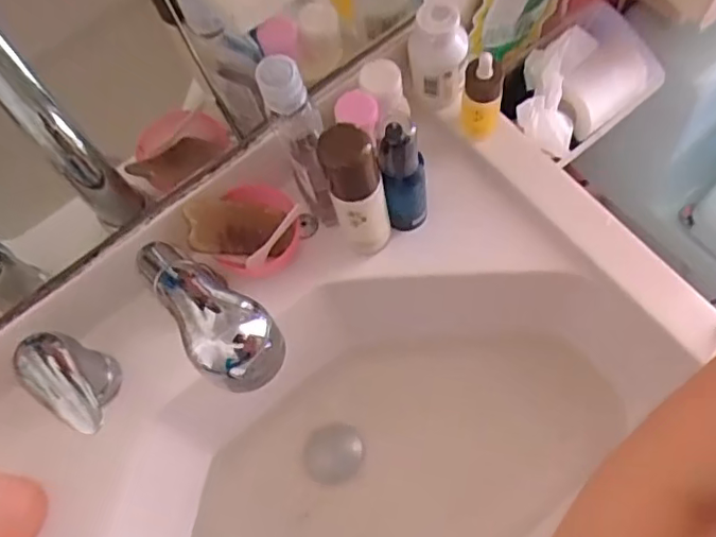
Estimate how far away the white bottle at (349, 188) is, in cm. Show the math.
Edges: (336, 123), (377, 252)
Actual span ≈ 11.1 cm
Span in the image = √((377 − 336)² + (252 − 123)²) = 135 px
Focal length ≈ 610 px
Depth = focal length × actual span ÷ span in the image = 610 × 11.1 ÷ 135 = 50.2 cm
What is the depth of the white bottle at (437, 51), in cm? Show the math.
Edges: (437, 4), (437, 112)
Actual span ≈ 9.9 cm
Span in the image = 112 − 4 = 108 px
Depth = focal length × actual span ÷ span in the image = 610 × 9.9 ÷ 108 = 55.9 cm
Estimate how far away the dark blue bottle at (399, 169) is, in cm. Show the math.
Edges: (393, 120), (413, 230)
Actual span ≈ 9.5 cm
Span in the image = √((413 − 393)² + (230 − 120)²) = 112 px
Depth = focal length × actual span ÷ span in the image = 610 × 9.5 ÷ 112 = 51.7 cm
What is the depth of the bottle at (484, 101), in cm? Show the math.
Edges: (486, 51), (477, 141)
Actual span ≈ 8.2 cm
Span in the image = √((486 − 477)² + (141 − 51)²) = 90 px
Depth = focal length × actual span ÷ span in the image = 610 × 8.2 ÷ 90 = 55.6 cm
